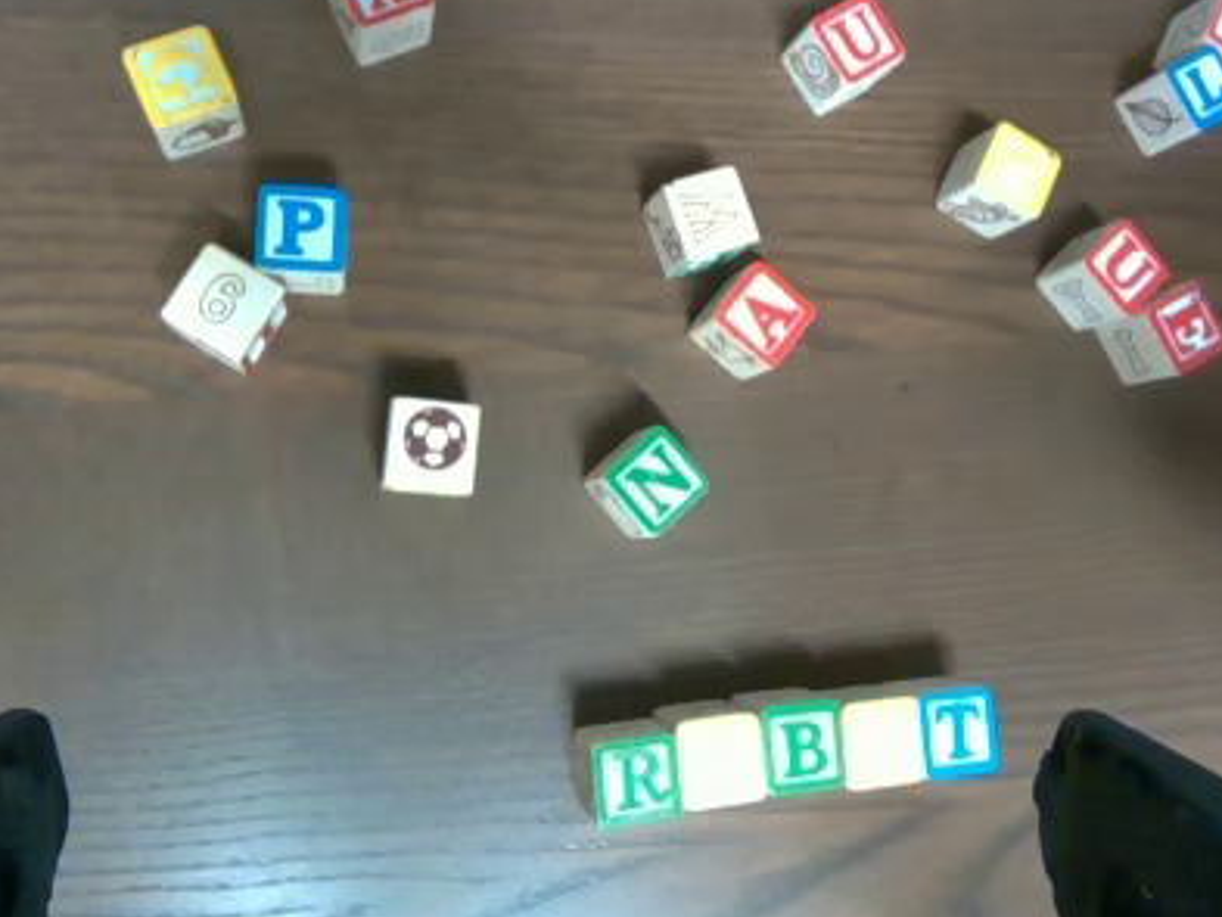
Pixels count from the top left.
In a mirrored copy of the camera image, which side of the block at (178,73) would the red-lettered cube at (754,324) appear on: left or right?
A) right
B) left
B
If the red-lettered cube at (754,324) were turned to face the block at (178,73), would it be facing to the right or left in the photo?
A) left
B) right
A
